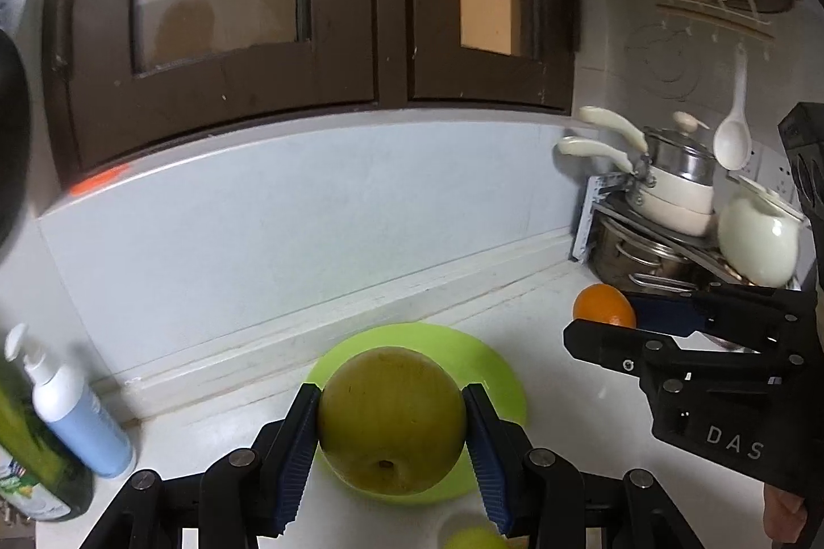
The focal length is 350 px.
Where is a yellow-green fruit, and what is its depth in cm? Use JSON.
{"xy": [390, 420], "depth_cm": 9.3}
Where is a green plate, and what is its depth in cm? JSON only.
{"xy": [462, 356], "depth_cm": 38.2}
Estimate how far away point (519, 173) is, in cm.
43.9
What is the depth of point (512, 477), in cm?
7.5
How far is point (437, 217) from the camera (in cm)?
41.0
